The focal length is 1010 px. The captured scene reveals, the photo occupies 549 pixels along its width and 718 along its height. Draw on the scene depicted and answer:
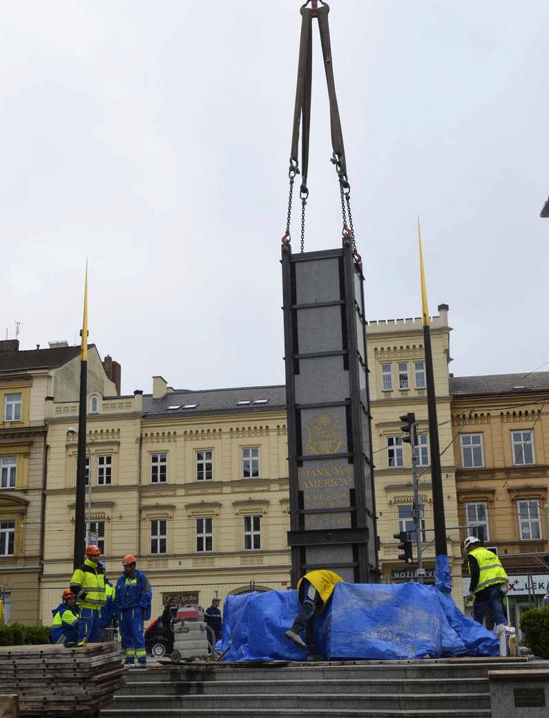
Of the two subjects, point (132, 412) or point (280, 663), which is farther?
point (132, 412)

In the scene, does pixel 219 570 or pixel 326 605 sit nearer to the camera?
pixel 326 605

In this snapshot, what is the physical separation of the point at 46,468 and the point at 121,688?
3648 centimetres

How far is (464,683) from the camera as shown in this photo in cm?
1099

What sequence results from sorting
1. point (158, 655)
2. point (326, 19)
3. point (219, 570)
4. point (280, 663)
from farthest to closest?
1. point (219, 570)
2. point (158, 655)
3. point (326, 19)
4. point (280, 663)

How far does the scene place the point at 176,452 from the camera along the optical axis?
154 feet

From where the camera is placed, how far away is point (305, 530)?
15692 mm

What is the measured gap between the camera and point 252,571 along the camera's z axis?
4456 cm

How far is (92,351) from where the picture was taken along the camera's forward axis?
2055 inches

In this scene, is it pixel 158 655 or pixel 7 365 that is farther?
pixel 7 365

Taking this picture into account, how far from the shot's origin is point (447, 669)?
1126 centimetres

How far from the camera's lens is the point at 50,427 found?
47670mm

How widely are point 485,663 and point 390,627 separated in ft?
5.96

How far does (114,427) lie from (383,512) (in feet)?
43.3

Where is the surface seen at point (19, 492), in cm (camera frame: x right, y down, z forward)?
(-1184, 622, 4728)

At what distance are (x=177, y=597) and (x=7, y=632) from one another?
28.5 m

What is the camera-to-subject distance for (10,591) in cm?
4586

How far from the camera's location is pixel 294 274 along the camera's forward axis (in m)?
17.2

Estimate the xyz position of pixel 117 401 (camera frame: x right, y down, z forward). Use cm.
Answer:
(-744, 202, 4799)

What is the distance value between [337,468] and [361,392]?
5.08 feet

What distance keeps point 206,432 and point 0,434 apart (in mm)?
9901

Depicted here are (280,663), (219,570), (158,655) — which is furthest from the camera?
(219,570)

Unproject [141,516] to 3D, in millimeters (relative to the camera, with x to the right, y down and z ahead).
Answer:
(-6083, 7216, 46455)
